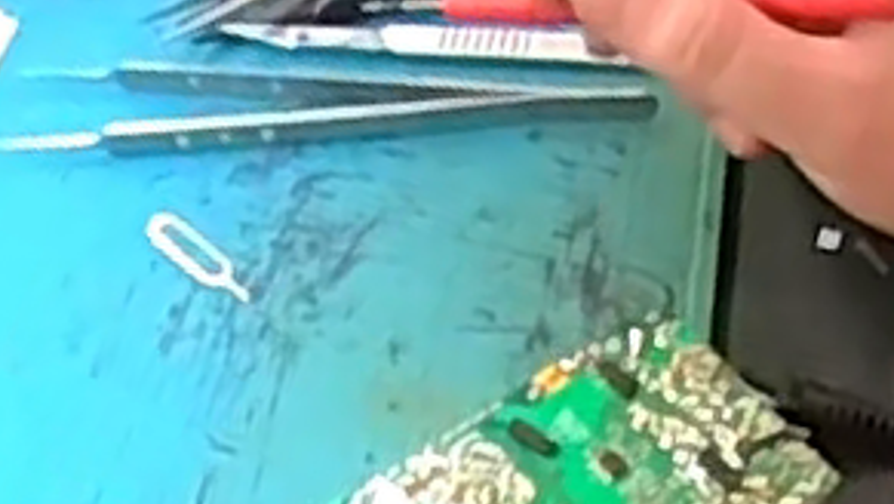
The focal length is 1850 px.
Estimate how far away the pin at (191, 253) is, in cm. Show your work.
Edge pixels: (148, 218), (248, 302)
Actual size ≈ 3.0 cm
Size in pixels = sqrt((248 - 148)^2 + (302 - 218)^2) = 131 px
Depth = focal length * actual size / size in pixels = 1850 * 3.0 / 131 = 42.4 cm
